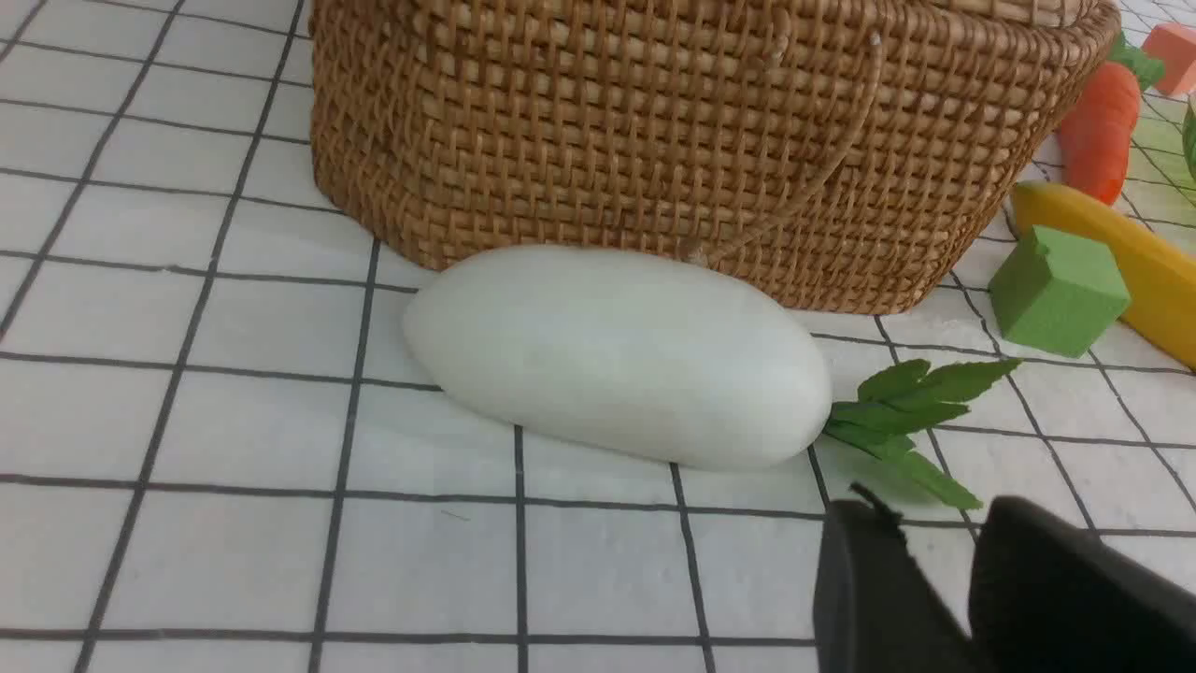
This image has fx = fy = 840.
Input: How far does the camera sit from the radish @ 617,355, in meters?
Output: 0.23 meters
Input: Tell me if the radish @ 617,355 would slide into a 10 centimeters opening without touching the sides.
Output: Yes
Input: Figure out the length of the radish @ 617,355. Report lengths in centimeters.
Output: 13 centimeters
